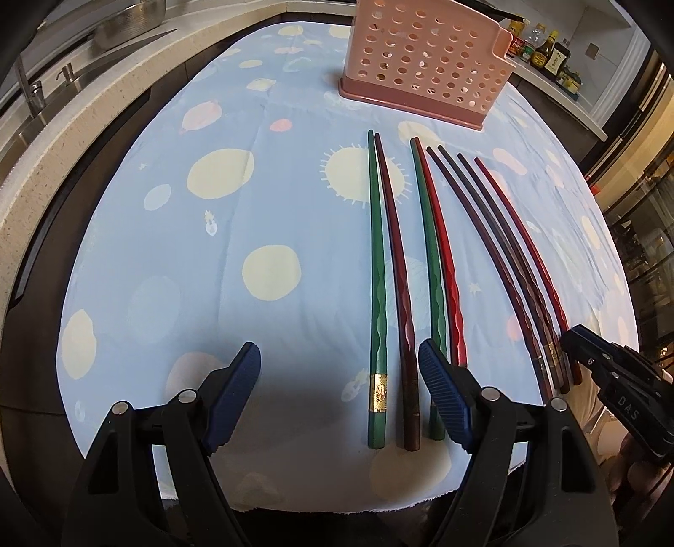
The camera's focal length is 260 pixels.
Can you see the pale-blue planet-print tablecloth? Answer yes or no.
Yes.
Find a green chopstick. Give the pixel, then the depth in meters.
(376,294), 0.143 m
